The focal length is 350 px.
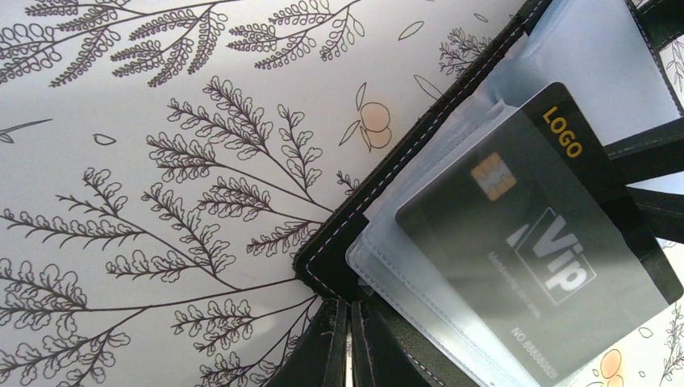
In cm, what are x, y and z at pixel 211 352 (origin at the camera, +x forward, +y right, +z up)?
(8.7, -3.3, -4.0)

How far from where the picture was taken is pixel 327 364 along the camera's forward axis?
0.063 metres

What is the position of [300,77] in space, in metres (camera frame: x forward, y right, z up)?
(0.094, -0.012, 0.031)

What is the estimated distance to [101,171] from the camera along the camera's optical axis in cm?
7.8

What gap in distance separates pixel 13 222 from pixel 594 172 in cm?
13.9

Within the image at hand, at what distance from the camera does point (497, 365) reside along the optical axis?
4.17 inches

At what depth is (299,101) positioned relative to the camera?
94 millimetres

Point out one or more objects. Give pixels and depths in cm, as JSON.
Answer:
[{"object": "black card", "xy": [516, 235], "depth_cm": 9.5}]

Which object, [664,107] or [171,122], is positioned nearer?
[171,122]

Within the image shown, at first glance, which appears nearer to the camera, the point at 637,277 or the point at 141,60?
the point at 141,60

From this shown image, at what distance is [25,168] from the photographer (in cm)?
7.3

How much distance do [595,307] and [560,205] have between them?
38mm

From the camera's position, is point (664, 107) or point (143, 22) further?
point (664, 107)

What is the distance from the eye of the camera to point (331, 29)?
3.81 inches

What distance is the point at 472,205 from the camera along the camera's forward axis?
0.300 ft

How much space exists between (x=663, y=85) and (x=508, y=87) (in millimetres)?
86

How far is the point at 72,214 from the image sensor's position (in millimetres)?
76

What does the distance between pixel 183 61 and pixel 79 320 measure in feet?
0.209
